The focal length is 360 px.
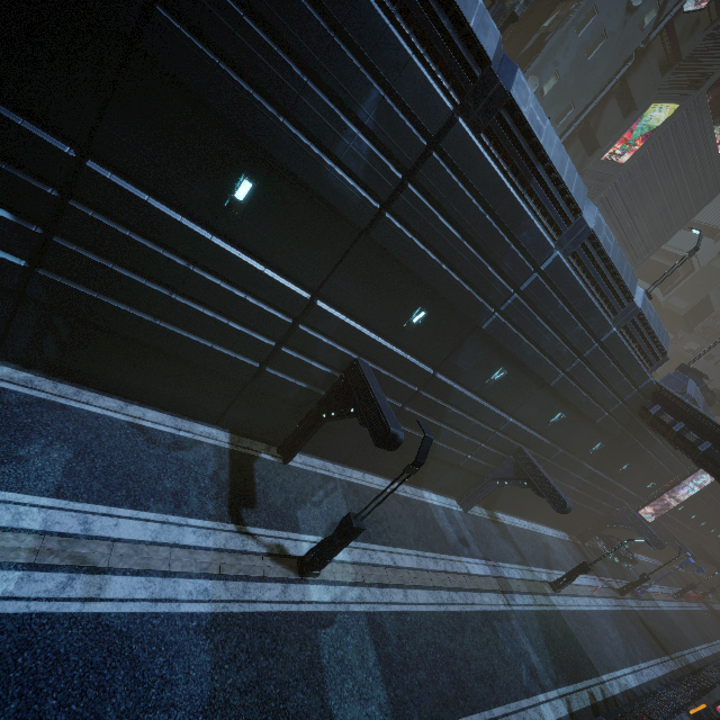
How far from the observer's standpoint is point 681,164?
82.7 feet

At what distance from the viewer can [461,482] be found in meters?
20.2

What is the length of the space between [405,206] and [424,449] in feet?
21.5

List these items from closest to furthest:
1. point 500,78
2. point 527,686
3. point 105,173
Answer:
1. point 105,173
2. point 500,78
3. point 527,686

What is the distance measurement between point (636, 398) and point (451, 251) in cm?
1621

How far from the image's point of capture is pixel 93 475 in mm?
8789

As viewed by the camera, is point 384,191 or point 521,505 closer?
point 384,191

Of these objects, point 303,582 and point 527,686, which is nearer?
point 303,582

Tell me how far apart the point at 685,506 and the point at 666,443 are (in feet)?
61.3

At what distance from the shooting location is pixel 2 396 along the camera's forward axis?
28.8ft

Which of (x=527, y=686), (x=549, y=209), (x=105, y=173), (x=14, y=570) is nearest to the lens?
(x=14, y=570)

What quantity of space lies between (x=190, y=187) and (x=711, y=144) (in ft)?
113

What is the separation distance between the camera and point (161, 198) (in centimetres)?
852

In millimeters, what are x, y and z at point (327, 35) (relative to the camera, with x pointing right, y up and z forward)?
(-654, 6624, 7348)

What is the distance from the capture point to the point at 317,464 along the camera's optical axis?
588 inches

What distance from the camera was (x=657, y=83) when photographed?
24.4 meters

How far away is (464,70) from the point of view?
900cm

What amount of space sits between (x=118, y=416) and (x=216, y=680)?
7079 mm

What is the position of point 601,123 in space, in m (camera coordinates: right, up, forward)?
(16.71, 16.39, 24.92)

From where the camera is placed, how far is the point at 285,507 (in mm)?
12000

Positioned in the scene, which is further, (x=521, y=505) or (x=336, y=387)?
(x=521, y=505)

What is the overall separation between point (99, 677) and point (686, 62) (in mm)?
40415

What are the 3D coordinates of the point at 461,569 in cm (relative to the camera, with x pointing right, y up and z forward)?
(454, -936, 1606)
